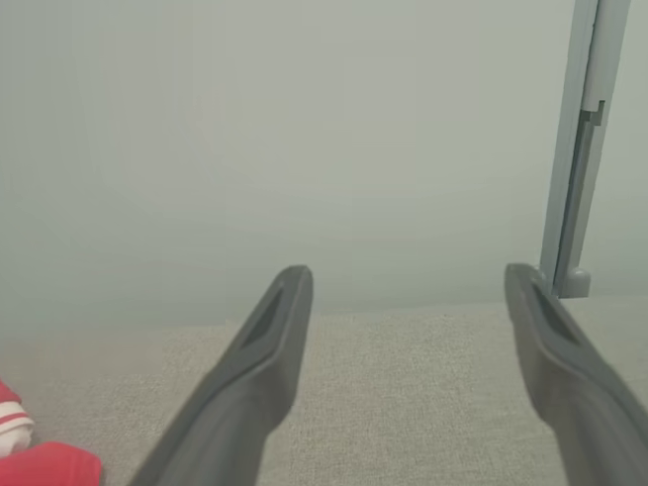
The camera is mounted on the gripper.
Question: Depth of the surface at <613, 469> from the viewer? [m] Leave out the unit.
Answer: 0.057

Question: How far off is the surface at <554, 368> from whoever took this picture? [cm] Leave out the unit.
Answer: 7.3

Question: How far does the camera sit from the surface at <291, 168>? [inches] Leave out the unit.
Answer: 25.7

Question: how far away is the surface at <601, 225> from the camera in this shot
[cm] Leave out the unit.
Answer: 68.4

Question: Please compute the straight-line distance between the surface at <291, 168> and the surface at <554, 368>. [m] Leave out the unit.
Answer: 0.597

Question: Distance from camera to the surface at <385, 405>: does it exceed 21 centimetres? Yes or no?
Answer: Yes

